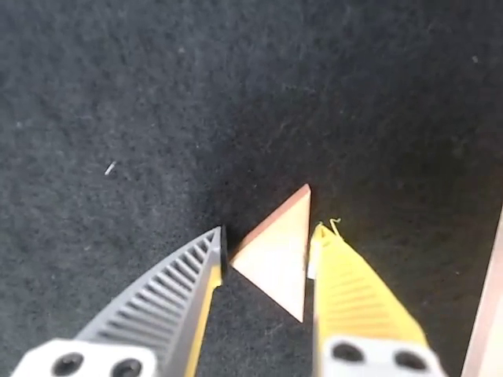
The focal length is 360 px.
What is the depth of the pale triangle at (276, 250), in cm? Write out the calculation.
Real size: about 2.1 cm
Opposite edges: (239, 248), (307, 253)
Apparent size = sqrt((307 - 239)^2 + (253 - 248)^2) = 68 px
Distance = focal length * real size / apparent size = 360 * 2.1 / 68 = 11.1 cm
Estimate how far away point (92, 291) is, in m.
0.126
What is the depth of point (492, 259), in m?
0.117
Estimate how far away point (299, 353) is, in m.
0.138
